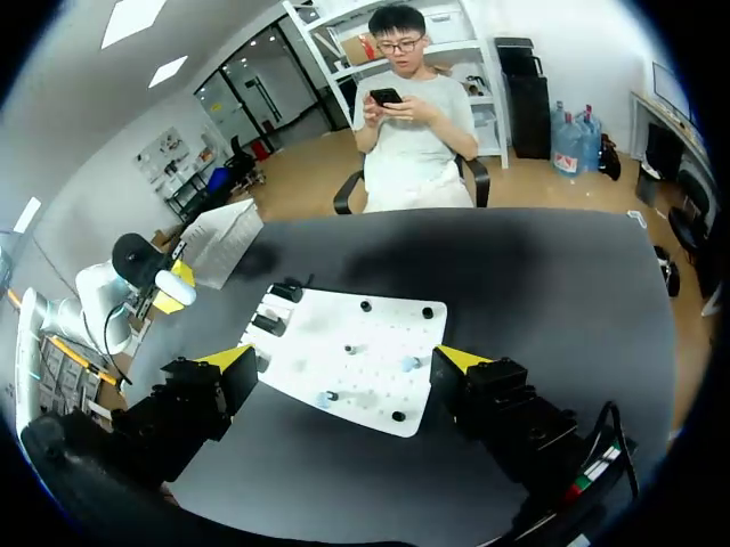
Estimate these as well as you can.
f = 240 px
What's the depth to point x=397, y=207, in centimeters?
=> Approximately 82.3 centimeters.
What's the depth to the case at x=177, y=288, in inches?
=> Close to 8.1 inches.
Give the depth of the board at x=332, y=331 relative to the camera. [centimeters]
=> Approximately 30.8 centimeters.
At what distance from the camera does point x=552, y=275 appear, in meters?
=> It's 0.228 meters away.
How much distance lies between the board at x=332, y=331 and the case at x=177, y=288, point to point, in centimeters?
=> Best guess: 19.8 centimeters.
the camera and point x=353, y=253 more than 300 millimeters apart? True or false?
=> True
